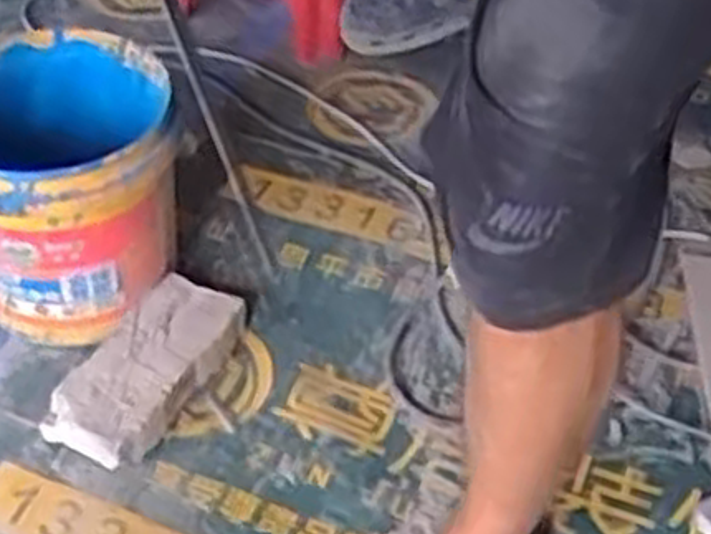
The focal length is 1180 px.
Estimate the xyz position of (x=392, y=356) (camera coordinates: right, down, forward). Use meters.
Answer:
(0.038, 0.092, 1.219)

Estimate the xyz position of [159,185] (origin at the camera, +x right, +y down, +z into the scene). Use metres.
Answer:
(-0.195, -0.080, 1.162)

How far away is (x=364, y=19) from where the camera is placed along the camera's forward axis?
1.401 m

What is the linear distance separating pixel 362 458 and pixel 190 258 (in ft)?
1.104

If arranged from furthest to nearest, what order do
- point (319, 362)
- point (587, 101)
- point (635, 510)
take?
point (319, 362)
point (635, 510)
point (587, 101)

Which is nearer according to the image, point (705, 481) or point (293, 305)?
point (705, 481)

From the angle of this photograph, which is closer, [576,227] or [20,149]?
[576,227]

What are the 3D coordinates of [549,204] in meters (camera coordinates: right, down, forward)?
(0.103, -0.033, 0.628)

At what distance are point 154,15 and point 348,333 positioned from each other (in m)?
0.616

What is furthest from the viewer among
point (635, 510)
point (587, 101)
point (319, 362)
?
point (319, 362)

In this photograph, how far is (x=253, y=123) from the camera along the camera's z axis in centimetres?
146.5

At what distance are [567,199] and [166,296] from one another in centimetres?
65.6

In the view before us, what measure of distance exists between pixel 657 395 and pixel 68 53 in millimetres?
705

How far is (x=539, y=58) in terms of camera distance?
609 mm

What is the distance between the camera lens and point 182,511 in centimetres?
106.7

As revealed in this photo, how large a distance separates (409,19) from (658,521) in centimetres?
64.3

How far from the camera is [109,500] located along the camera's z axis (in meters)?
1.067

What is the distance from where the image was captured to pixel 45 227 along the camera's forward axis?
1.085 m

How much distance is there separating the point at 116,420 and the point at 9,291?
19.0 centimetres

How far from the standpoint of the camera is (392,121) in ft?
4.906

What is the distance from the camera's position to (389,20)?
139.4 centimetres

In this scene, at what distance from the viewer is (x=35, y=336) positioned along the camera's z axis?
1.216 metres
